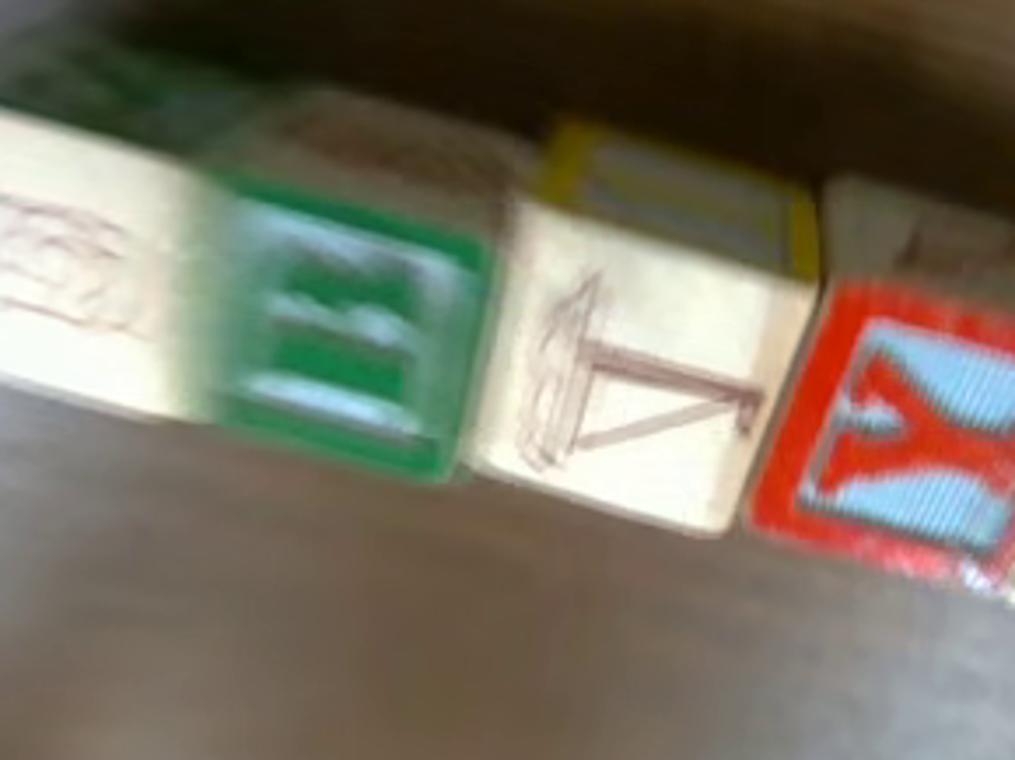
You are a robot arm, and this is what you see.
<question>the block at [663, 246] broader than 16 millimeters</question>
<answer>Yes</answer>
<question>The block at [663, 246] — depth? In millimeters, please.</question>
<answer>112 millimeters</answer>
